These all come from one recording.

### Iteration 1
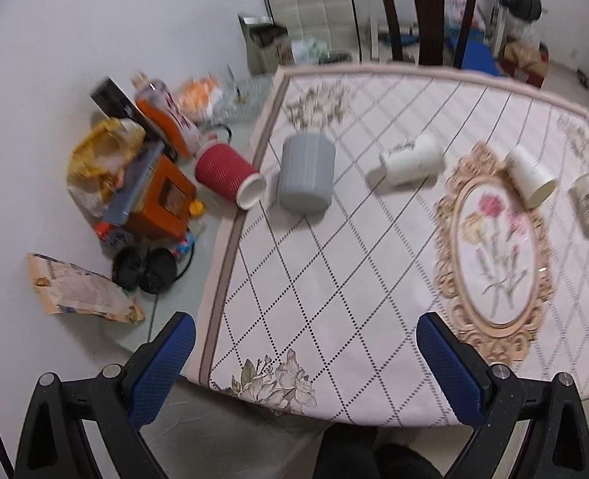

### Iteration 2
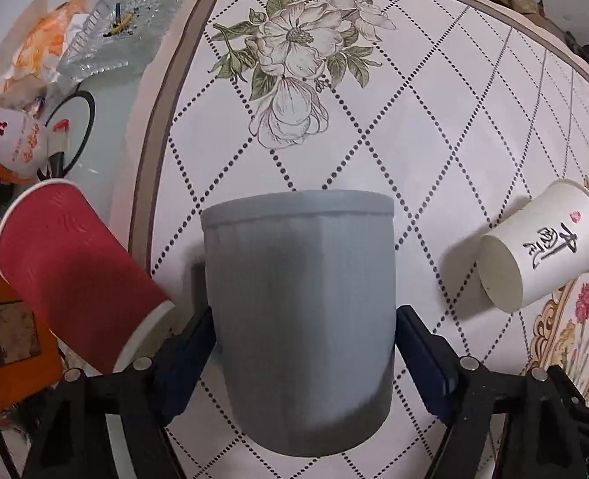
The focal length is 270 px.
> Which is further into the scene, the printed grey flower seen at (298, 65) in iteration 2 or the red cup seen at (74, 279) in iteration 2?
For the printed grey flower seen at (298, 65) in iteration 2 versus the red cup seen at (74, 279) in iteration 2, the deeper object is the printed grey flower.
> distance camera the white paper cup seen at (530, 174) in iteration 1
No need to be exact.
Seen from the camera, the white paper cup seen at (530, 174) in iteration 1 lies at a depth of 0.29 meters.
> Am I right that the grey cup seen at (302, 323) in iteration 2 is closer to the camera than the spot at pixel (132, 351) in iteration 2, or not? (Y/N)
Y.
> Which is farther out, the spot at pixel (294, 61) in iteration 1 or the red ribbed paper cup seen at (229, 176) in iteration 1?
Comparing the spot at pixel (294, 61) in iteration 1 with the red ribbed paper cup seen at (229, 176) in iteration 1, the object at greater depth is the spot at pixel (294, 61) in iteration 1.
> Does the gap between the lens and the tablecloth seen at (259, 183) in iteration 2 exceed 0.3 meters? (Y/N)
N.
